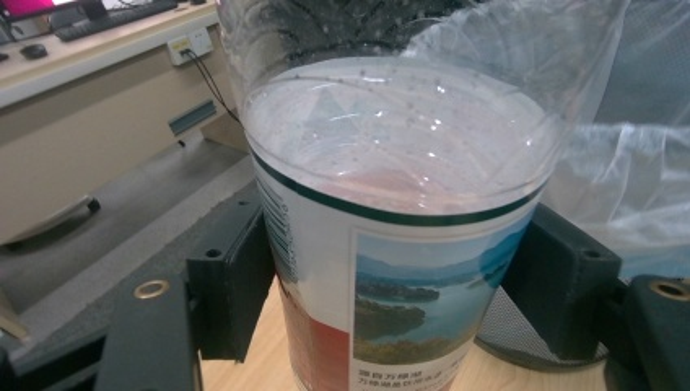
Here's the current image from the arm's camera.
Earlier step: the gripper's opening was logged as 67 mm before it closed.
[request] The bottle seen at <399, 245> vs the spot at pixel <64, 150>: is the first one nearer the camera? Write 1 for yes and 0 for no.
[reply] 1
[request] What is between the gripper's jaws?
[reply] A clear plastic bottle with a label
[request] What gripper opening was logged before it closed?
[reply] The logged gripper opening was 67 mm.
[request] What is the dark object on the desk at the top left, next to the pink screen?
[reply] It is a computer keyboard.
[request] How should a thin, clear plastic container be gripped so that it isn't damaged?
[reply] Squeeze it gently, because thin plastic walls dent easily.
